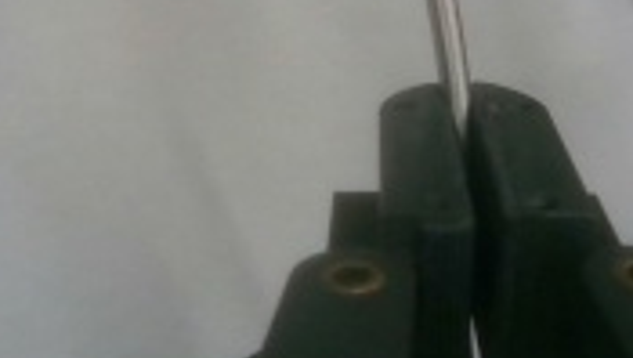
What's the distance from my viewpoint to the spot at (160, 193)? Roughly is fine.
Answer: Its depth is about 7 in.
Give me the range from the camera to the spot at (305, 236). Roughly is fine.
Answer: It's about 7 in away.
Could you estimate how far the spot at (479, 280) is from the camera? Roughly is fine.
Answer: Close to 3 in.
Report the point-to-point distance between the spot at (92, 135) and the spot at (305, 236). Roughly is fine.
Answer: Straight line: 2 in.
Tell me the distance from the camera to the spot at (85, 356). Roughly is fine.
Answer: It's 6 in away.
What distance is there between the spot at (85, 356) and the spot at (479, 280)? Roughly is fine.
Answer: I get 4 in.
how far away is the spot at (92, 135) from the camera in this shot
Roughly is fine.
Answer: Depth: 7 in.
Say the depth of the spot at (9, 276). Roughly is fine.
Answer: Its depth is about 6 in.
